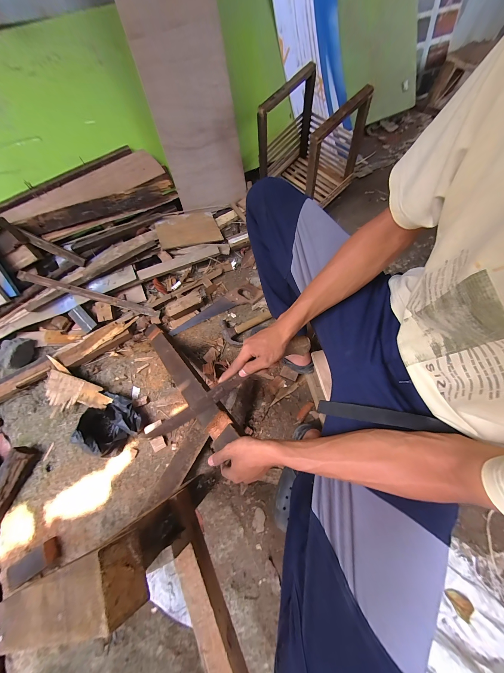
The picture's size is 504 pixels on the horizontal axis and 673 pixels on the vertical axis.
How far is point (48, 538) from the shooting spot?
2.038ft

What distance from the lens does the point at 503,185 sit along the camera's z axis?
7.69 inches

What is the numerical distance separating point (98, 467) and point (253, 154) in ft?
4.867

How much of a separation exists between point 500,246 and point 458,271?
0.045 meters

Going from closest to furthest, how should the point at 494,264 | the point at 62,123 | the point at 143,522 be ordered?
the point at 494,264
the point at 143,522
the point at 62,123

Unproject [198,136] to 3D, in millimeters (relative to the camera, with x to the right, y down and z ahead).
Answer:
(-213, -797, 880)

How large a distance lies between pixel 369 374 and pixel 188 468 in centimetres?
56.9

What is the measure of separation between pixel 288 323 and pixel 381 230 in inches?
8.14

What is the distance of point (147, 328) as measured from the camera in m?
0.853

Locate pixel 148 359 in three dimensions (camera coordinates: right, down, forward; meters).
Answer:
(-0.382, 0.084, 0.815)

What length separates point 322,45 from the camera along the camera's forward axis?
1148 millimetres

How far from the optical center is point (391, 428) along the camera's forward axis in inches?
12.98

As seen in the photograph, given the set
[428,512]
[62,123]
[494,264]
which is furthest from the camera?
[62,123]

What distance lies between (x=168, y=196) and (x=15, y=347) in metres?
0.820

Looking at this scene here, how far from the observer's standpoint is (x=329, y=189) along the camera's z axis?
1.037m

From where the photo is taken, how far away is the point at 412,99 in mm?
1332

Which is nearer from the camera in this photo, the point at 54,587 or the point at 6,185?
the point at 54,587

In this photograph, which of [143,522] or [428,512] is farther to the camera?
[143,522]

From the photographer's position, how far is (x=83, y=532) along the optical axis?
62.4 cm

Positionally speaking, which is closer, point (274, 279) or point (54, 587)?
point (54, 587)

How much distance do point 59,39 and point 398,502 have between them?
4.428ft

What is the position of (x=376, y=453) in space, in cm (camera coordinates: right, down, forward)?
(16.8, 15.8, 29.8)

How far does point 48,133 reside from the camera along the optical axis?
770 millimetres
